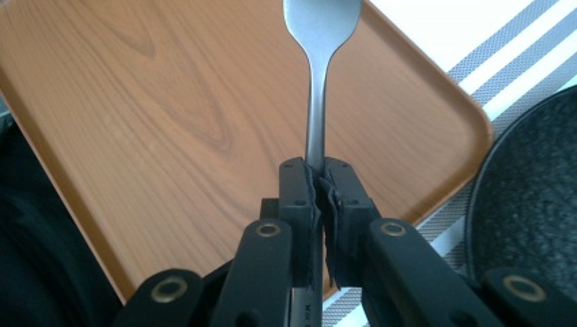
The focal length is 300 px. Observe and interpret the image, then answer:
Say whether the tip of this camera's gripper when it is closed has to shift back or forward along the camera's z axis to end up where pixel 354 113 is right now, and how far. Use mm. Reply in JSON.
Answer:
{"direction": "forward", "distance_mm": 101}

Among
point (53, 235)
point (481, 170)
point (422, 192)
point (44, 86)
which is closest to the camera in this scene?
point (481, 170)

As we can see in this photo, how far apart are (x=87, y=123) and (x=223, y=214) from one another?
13.9 cm

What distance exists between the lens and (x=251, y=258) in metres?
0.061

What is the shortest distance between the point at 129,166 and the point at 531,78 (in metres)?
0.298

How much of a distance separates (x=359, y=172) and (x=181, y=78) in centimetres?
15.8

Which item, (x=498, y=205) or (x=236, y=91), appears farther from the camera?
(x=236, y=91)

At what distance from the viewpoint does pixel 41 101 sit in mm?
249

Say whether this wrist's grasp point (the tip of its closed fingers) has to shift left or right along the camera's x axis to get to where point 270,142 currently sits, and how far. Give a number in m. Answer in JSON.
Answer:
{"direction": "left", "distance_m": 0.022}

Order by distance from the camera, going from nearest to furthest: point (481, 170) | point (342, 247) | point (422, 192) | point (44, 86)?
point (342, 247), point (481, 170), point (422, 192), point (44, 86)

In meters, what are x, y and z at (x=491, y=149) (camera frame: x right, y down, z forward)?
(0.123, -0.009, 0.177)

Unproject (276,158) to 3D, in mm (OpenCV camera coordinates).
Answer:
(-8, -4, 216)

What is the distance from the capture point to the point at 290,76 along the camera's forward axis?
0.737ft

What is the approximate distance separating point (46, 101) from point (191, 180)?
0.150 meters

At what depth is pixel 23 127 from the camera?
0.236 metres

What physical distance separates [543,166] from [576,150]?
0.022 metres

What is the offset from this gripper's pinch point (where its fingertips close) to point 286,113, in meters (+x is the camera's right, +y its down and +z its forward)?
(-0.010, -0.046, 0.108)

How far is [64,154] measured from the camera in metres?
0.237

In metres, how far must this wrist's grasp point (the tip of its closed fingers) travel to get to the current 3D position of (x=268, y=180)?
0.104

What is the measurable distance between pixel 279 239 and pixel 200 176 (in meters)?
0.166

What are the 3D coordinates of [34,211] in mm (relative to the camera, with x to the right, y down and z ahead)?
(-247, 46, 287)

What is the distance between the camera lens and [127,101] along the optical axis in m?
0.239

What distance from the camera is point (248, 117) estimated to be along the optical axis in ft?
0.735

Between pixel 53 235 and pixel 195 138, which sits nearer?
pixel 195 138

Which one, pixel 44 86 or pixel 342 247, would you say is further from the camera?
pixel 44 86

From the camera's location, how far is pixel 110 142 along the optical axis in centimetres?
23.5

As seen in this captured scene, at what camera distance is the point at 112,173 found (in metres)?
0.230
